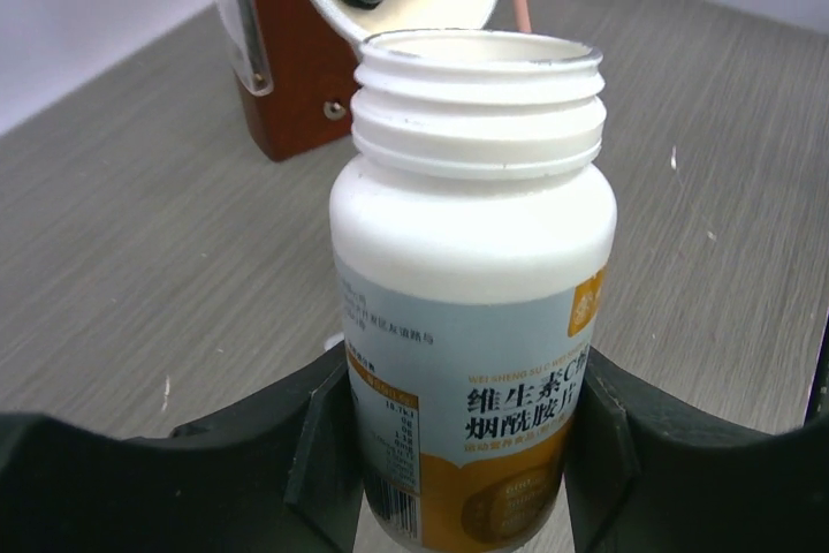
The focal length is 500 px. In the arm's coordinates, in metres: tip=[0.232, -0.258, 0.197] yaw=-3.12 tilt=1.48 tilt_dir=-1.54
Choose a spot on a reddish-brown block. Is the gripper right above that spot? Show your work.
Reddish-brown block: pixel (295, 81)
Where the gripper would land: (462, 338)
Error right in the image ≈ -0.142 m
Error up in the image ≈ 0.289 m
Image right, in the arm's axes = (cos(yaw), sin(yaw)) = (cos(-3.12), sin(-3.12)) = (-1.000, -0.022)
Image up, in the arm's axes = (-sin(yaw), cos(yaw)) = (0.022, -1.000)
Move = error right * image right + error up * image up = -0.142 * (-1.000, -0.022) + 0.289 * (0.022, -1.000) = (0.148, -0.286) m
New position = tip + move = (0.232, -0.258) + (0.148, -0.286) = (0.380, -0.544) m
Distance to move = sqrt(0.148^2 + (-0.286)^2) = 0.322 m
Lined up (within 0.02 m)? 0.322 >= 0.02, so no
